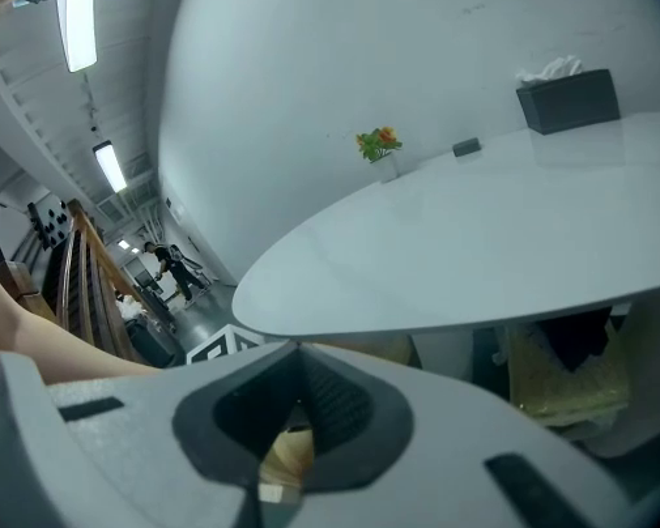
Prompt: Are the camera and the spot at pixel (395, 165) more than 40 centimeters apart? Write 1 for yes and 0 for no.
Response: 1

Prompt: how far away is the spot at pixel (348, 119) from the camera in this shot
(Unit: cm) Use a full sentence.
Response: Measured from the camera, the spot at pixel (348, 119) is 56.6 centimeters away.

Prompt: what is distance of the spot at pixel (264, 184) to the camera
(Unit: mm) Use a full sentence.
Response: From the viewpoint of this photo, the spot at pixel (264, 184) is 1030 millimeters away.

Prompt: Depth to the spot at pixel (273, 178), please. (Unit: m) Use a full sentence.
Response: The spot at pixel (273, 178) is at a depth of 0.952 meters.

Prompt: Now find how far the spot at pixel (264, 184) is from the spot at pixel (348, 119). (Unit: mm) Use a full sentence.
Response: A straight line from the spot at pixel (348, 119) to the spot at pixel (264, 184) would be 641 millimeters long.

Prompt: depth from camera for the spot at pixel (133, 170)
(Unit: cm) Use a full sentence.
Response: From the viewpoint of this photo, the spot at pixel (133, 170) is 203.1 centimeters away.

